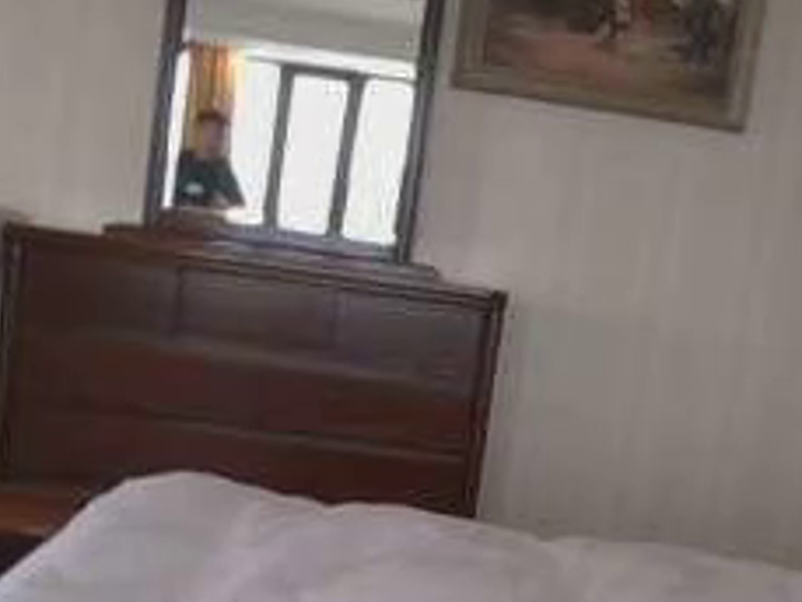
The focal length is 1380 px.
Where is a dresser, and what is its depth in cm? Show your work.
Position in the image: (278, 369)
Edge pixels: (0, 351), (492, 386)
Span in pixels = √((492 − 0)² + (386 − 351)²) = 493 px
True span ≈ 115.9 cm
Distance = focal length × true span ÷ span in pixels = 1380 × 115.9 ÷ 493 = 324.4 cm
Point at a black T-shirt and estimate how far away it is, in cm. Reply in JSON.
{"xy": [208, 183], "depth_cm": 361.4}
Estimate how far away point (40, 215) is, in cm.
360.3
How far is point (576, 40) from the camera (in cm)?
369.6
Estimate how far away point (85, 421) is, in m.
3.267
